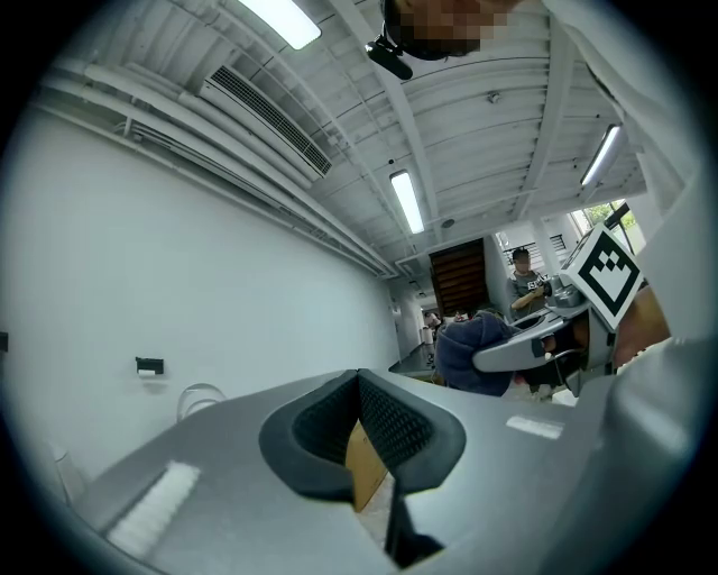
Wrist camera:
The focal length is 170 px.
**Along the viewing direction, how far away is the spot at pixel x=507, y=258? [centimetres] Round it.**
approx. 271 centimetres

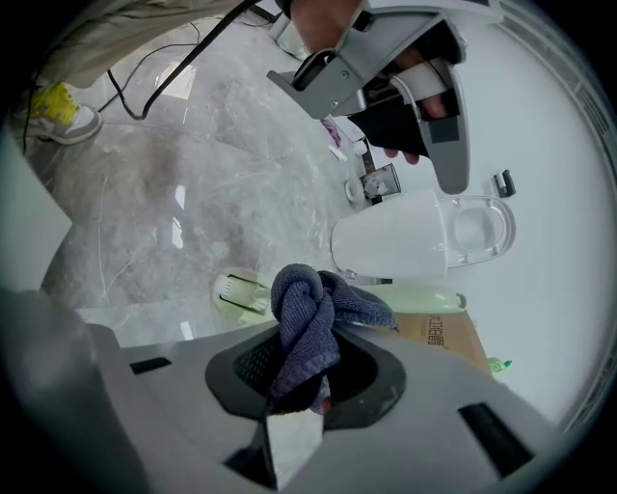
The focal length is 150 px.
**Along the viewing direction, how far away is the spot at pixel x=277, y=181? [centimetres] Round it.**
approx. 48 centimetres

